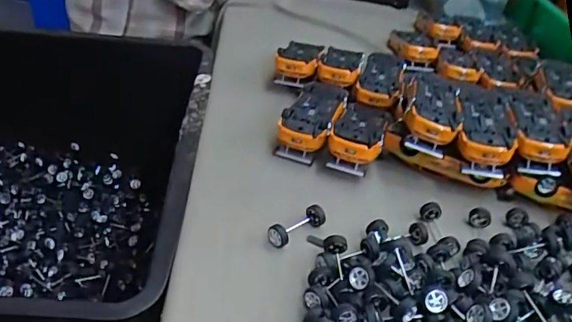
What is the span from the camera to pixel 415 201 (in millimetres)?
495

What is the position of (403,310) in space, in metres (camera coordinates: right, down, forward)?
(0.084, 0.107, 0.361)

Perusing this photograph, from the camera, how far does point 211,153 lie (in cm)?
53.5

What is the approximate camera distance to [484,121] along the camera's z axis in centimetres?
49.8

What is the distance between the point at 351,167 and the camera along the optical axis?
50.5 cm

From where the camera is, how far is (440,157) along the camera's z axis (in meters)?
0.500

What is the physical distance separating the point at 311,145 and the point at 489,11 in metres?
0.557

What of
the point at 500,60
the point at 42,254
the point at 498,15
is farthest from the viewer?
the point at 498,15

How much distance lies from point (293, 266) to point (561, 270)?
0.760 ft

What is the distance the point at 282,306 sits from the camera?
0.382 meters

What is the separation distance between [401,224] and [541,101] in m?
0.222

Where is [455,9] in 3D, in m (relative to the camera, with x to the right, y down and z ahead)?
(0.296, -0.265, 0.879)

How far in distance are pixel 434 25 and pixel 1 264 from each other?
2.178ft

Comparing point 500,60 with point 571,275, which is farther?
point 500,60

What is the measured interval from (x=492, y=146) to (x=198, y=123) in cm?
30.8

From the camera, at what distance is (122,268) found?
2.199 feet

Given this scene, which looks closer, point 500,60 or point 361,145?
point 361,145

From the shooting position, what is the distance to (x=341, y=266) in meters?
0.410

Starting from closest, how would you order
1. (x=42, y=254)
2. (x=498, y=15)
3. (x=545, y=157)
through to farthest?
1. (x=545, y=157)
2. (x=42, y=254)
3. (x=498, y=15)

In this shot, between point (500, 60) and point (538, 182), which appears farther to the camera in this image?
point (500, 60)

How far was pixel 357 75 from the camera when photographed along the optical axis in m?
0.609

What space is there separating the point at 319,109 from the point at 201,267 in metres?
0.225

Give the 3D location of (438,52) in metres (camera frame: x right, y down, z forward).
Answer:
(0.208, -0.148, 0.686)
